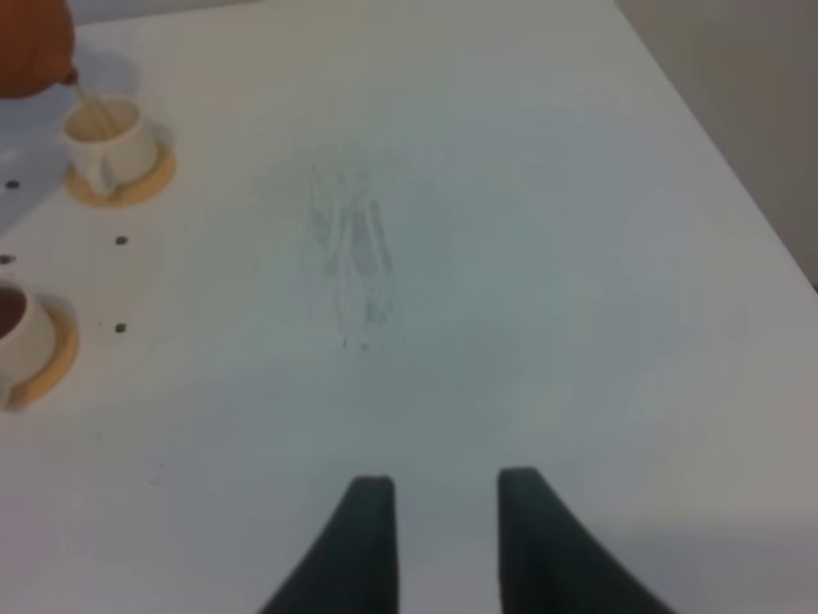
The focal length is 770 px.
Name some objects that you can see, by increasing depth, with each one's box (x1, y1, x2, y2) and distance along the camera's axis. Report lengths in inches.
- round wooden coaster: [6, 303, 78, 411], 14.9 in
- white cup: [63, 96, 158, 197], 17.6 in
- round wooden coaster: [64, 143, 176, 209], 18.2 in

